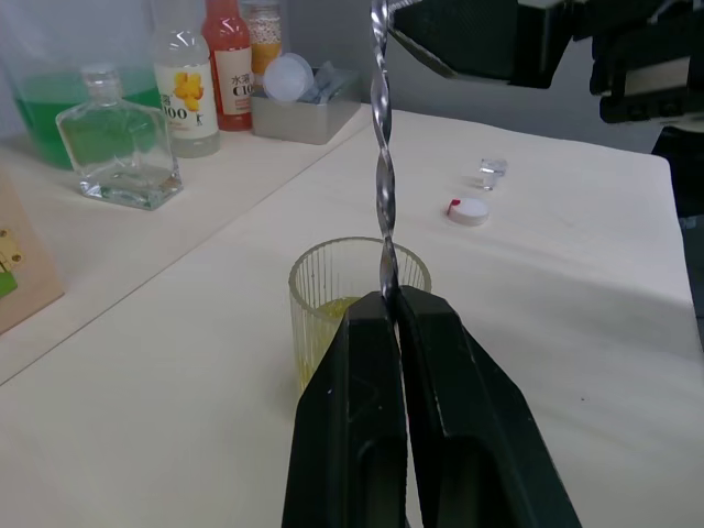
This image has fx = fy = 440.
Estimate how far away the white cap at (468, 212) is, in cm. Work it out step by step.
Real span ~ 4.0 cm
Opposite edges: (447, 212), (487, 212)
Span in the image = 487 - 447 = 40 px
Distance = focal length * real span / span in the image = 440 * 4.0 / 40 = 44.0 cm
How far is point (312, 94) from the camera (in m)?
0.594
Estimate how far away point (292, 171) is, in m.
0.514
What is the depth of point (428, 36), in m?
0.130
